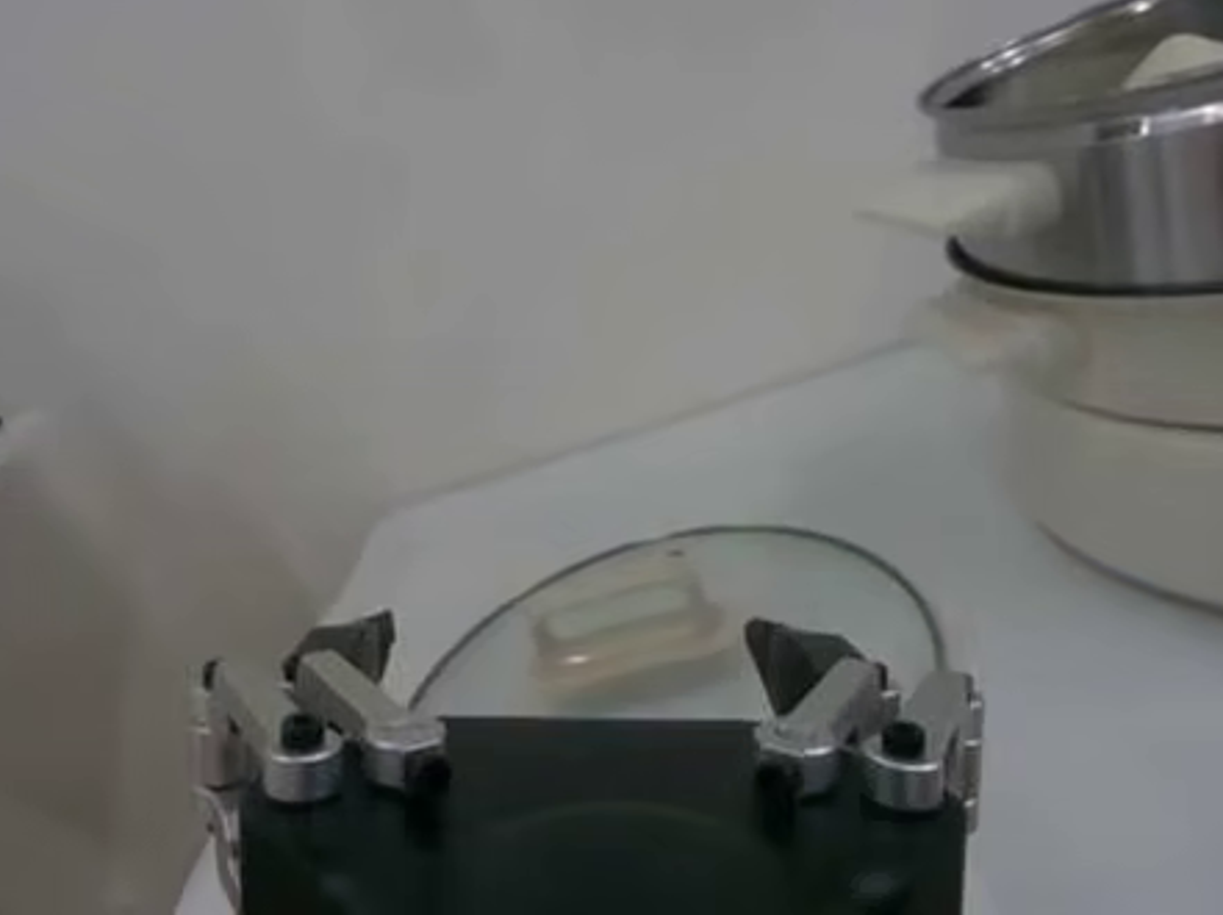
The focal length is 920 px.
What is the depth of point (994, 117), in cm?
34.9
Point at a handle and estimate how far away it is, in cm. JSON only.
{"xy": [955, 198], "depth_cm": 35.4}
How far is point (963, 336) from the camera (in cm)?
39.4
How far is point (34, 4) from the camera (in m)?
0.687
